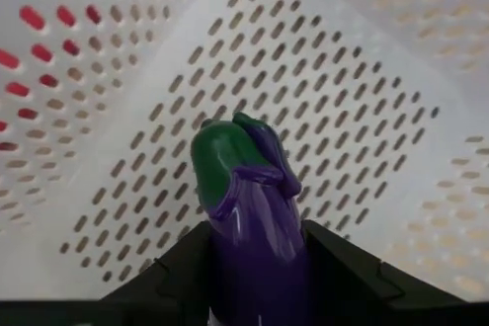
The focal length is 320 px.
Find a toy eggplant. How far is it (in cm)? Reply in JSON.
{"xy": [262, 302], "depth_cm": 6.8}
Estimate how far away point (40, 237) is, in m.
0.12
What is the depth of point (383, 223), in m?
0.13
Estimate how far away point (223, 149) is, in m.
0.07
